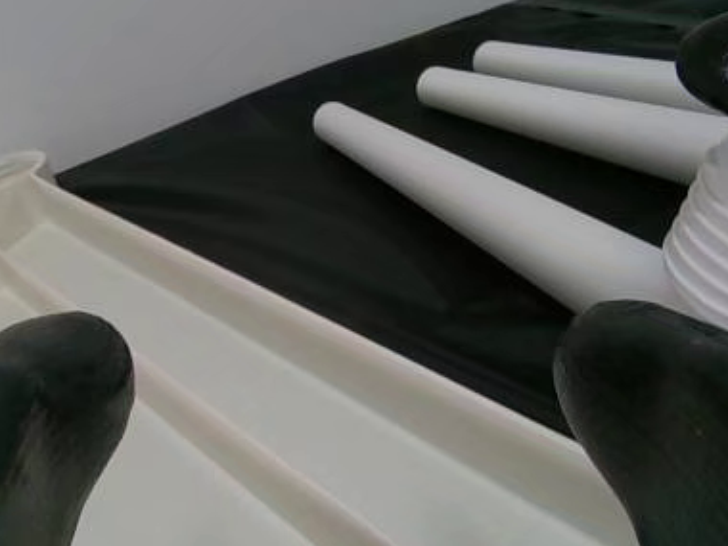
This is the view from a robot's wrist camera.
Determine whether point (x=705, y=474) is located at a distance greater than 20 centimeters from the camera.
=> No
Estimate depth: point (x=363, y=441). Use centimetres. Digits only.
=> 23.4
What is the distance between the camera and point (x=341, y=410) in centimetres? Digits only.
=> 24.9
Could you estimate how far point (x=391, y=403) is from the camera in centimetres? Digits only.
=> 23.5
Checking: how far is point (x=640, y=104) from my camera right now in centimetres? Digits only.
=> 37.4
Estimate how far from the lens point (x=648, y=458) is. Use centimetres. Digits only.
=> 8.7
I want to know how far point (x=125, y=414) is from the camera. Use centimetres. Digits only.
=> 9.8
Measure the straight-line distance from point (x=125, y=414) to point (x=705, y=474). Use centimetres. Digits only.
=> 6.6
